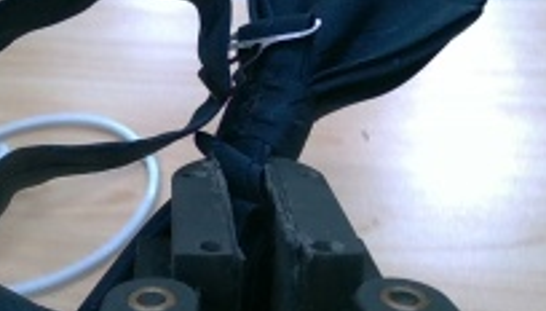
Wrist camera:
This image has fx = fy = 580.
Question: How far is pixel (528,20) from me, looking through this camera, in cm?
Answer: 40.8 cm

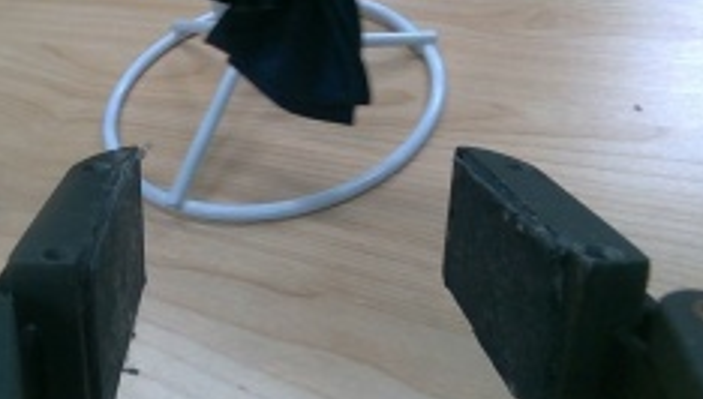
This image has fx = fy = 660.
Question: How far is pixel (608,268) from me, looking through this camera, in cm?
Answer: 7.5 cm

